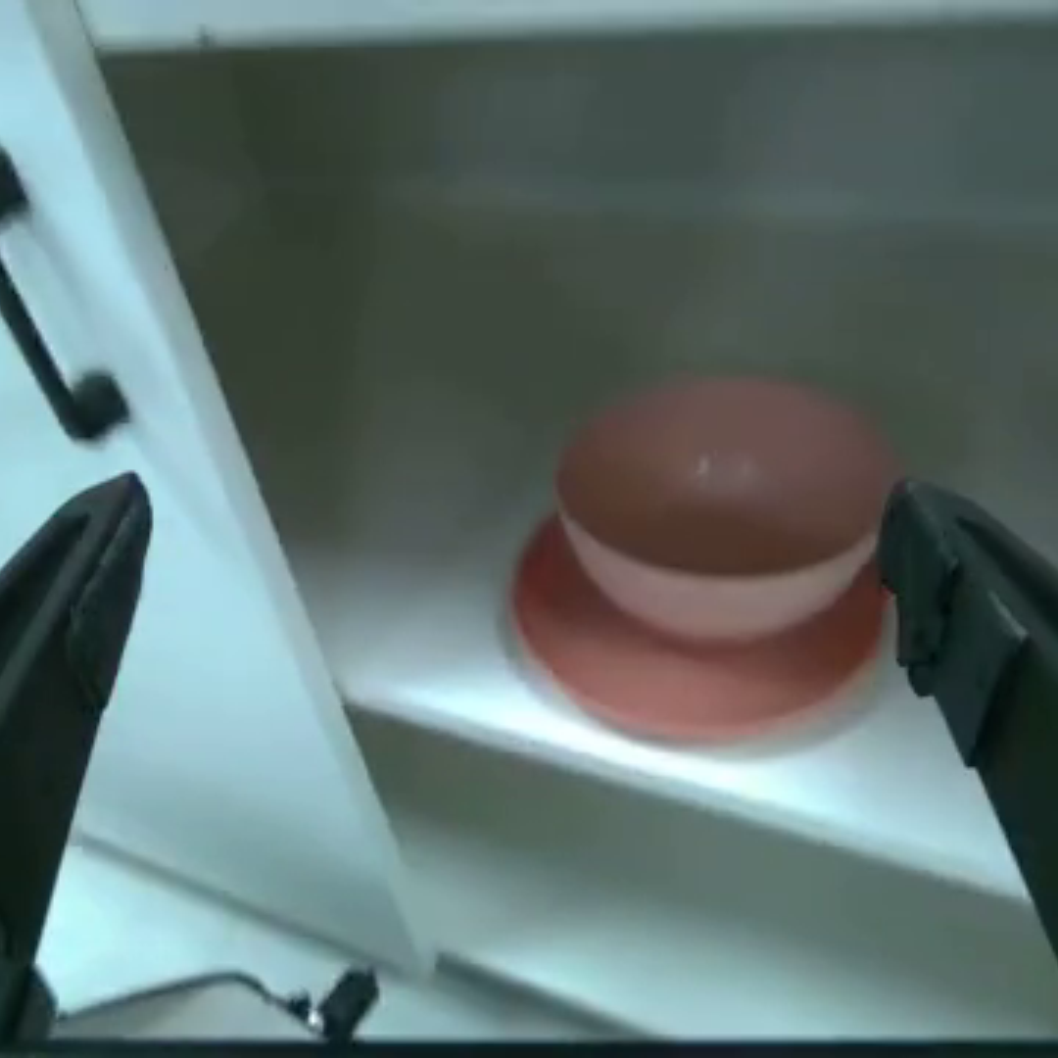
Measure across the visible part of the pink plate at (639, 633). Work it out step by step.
True span ≈ 14.4 cm
Endpoints: (515, 614), (860, 668)
Span in pixels = √((860 − 515)² + (668 − 614)²) = 349 px
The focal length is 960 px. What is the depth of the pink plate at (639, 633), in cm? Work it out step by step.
Distance = focal length × true span / span in pixels = 960 × 14.4 / 349 = 39.6 cm
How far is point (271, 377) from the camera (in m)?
0.646
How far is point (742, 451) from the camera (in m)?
0.449
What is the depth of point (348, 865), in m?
0.578
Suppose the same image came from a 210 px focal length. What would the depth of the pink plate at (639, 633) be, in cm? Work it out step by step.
Distance = focal length × true span / span in pixels = 210 × 14.4 / 349 = 8.7 cm
